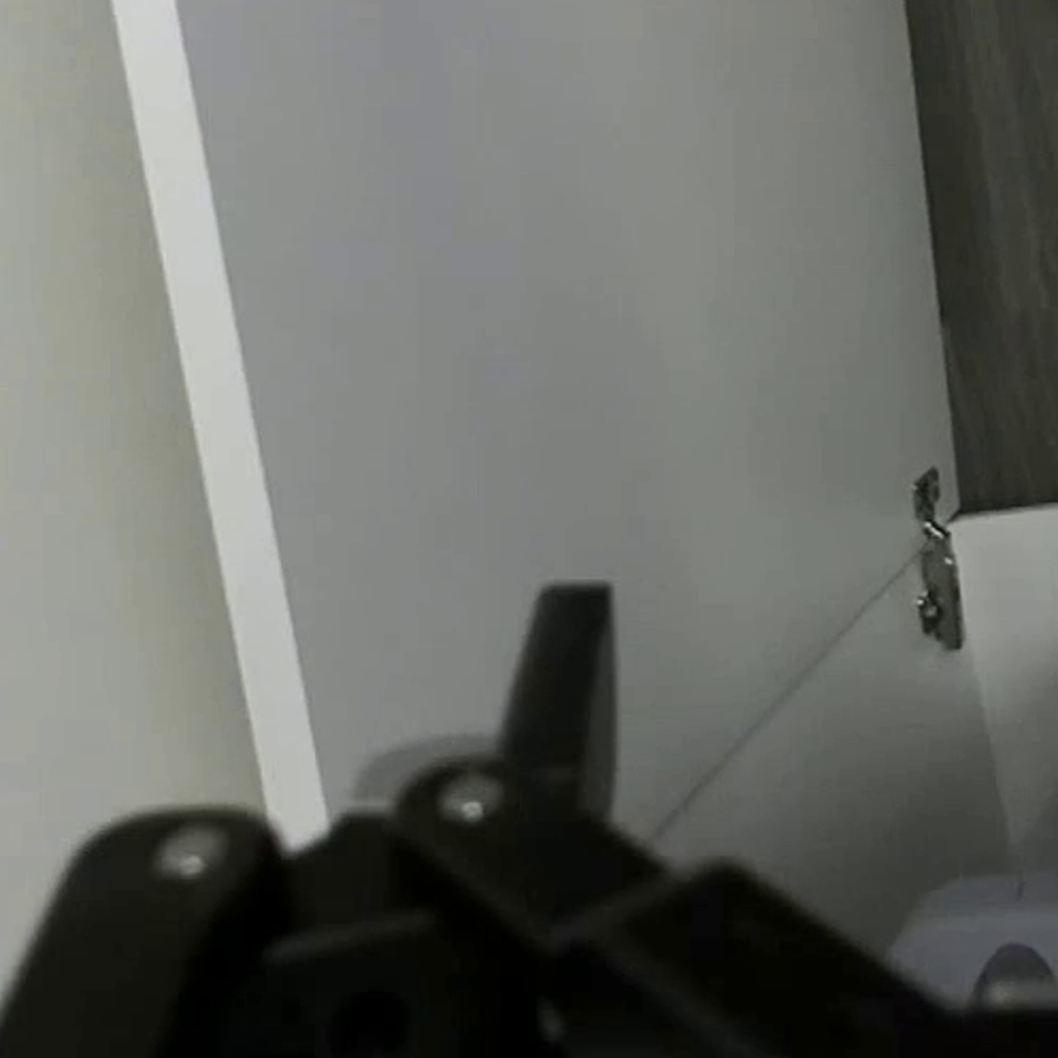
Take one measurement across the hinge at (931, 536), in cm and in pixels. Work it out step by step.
Actual size ≈ 11.5 cm
Edges: (925, 471), (943, 645)
Size in the image = sqrt((943 - 925)^2 + (645 - 471)^2) = 175 px
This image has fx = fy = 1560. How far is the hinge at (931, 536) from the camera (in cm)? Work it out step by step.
Distance = focal length * actual size / size in the image = 1560 * 11.5 / 175 = 102.5 cm
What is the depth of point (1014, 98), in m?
1.17
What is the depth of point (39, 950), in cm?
9.8
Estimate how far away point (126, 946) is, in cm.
9.8
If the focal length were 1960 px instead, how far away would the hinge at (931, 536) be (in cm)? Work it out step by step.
Distance = focal length * actual size / size in the image = 1960 * 11.5 / 175 = 128.8 cm
